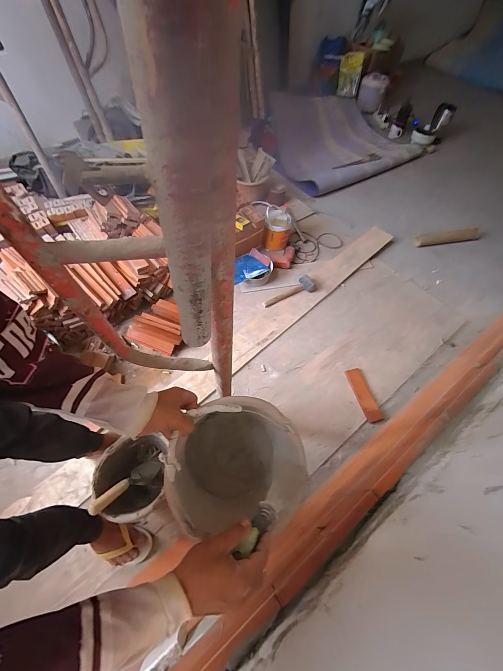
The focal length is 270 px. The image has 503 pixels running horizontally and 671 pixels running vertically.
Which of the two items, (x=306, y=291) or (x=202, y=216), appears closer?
(x=202, y=216)

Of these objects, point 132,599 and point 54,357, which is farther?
point 54,357

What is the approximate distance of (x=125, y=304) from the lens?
1284mm

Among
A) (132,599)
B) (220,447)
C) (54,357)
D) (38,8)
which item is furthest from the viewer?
(38,8)

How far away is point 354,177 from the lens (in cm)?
219.2

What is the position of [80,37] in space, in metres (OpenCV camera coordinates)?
(-0.924, -1.608, 1.479)

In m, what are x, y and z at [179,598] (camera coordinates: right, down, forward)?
(-0.080, 0.292, 0.304)

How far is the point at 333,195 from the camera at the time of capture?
190.3 centimetres

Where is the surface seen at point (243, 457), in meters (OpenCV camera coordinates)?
(-0.017, 0.264, 0.592)

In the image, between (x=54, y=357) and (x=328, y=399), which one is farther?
(x=328, y=399)

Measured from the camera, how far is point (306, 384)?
3.965ft

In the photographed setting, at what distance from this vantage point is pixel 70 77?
152.5cm

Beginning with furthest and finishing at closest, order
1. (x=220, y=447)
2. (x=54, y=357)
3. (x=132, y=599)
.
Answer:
1. (x=220, y=447)
2. (x=54, y=357)
3. (x=132, y=599)

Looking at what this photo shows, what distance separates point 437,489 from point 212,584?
13.72 inches

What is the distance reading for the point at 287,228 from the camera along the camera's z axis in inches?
59.02

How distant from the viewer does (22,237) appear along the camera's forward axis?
0.809ft

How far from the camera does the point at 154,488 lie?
0.908 metres

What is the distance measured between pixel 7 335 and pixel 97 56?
2060mm

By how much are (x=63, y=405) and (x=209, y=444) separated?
0.324m

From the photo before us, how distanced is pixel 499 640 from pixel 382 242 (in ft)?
5.697

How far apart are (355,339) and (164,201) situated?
4.179 feet

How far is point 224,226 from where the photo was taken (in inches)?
10.36

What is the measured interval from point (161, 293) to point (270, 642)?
4.080ft
